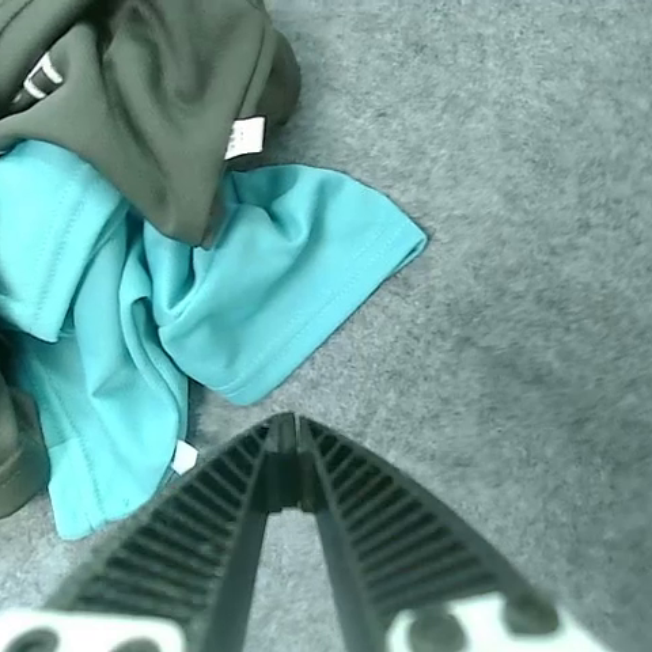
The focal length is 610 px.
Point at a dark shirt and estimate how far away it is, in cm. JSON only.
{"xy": [105, 95], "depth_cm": 20.5}
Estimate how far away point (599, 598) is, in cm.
25.2
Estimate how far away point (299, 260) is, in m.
0.256
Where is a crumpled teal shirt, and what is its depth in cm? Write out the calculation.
Pixel: (227, 306)
Edge pixels: (32, 143), (256, 400)
Apparent size = √((256 - 32)² + (400 - 143)²) = 341 px
Actual size ≈ 12.7 cm
Depth = focal length · actual size / apparent size = 610 · 12.7 / 341 = 22.7 cm
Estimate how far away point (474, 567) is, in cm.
8.6
